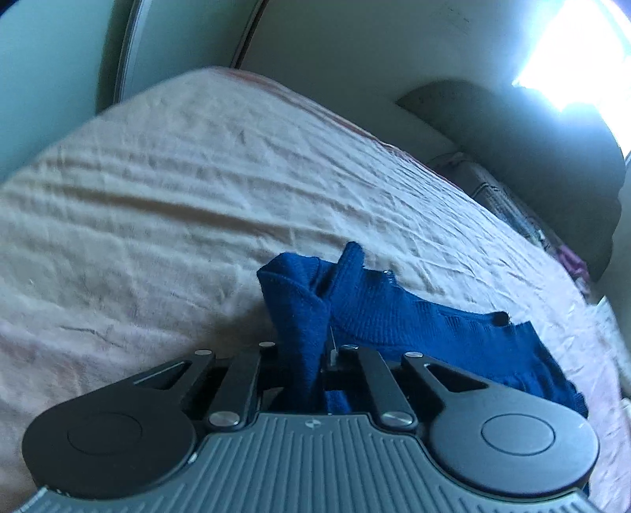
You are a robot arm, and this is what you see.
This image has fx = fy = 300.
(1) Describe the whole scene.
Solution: A dark gripper reaches in from the bottom of the view towards a crumpled blue item lying on a pale, wrinkled sheet. Behind it are a light-coloured wall, a rounded grey shape and some bundled fabric. A very bright light shines in from the upper right.
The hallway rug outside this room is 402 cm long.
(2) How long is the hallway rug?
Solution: The hallway rug is 402 cm long.
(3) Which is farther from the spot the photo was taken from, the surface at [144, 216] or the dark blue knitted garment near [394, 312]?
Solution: The dark blue knitted garment near [394, 312].
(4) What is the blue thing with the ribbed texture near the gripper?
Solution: It is a piece of blue knitted clothing.
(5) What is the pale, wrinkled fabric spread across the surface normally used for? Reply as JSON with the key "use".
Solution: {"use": "covering a bed or mattress"}
